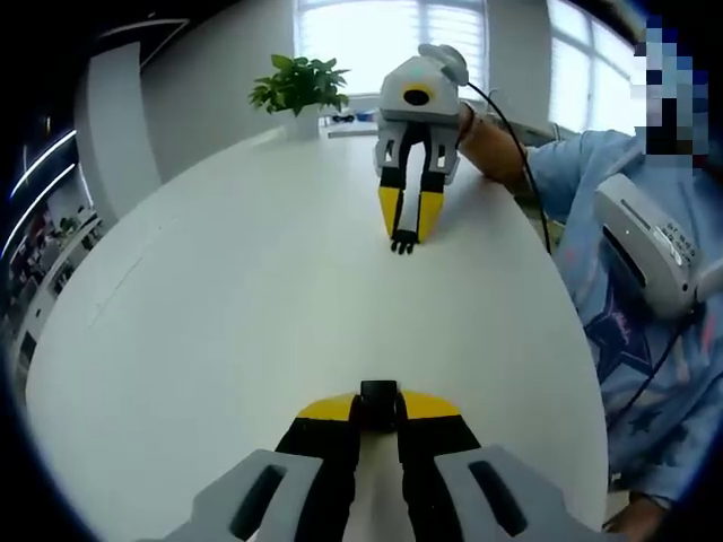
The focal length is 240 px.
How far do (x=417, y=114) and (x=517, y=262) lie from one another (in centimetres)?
16.4

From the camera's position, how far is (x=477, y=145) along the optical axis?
29.1cm

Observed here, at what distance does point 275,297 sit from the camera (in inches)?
6.87

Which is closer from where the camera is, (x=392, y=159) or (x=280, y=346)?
(x=280, y=346)

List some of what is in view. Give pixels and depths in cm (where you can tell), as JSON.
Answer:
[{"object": "buckle", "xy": [380, 393], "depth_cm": 10.9}, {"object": "potted plant", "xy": [296, 81]}, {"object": "white table", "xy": [226, 294], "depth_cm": 17.9}, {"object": "light blue sleeve", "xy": [588, 181]}]

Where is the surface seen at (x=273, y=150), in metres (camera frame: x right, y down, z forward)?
(-0.299, -0.407, 0.604)

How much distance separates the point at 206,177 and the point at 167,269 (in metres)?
0.466

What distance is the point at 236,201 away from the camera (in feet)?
1.072

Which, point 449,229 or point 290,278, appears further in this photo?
point 449,229

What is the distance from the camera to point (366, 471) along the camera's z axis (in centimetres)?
9.0

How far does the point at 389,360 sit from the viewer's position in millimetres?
135

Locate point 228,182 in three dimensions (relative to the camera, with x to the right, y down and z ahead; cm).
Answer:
(-31.3, -22.3, 42.1)

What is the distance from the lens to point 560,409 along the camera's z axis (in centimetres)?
9.8

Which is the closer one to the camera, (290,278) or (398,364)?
(398,364)

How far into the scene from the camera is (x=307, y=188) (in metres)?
0.329

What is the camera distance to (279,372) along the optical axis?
13.1cm

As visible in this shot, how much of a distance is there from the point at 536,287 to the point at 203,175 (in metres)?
0.825

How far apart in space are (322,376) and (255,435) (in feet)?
0.177
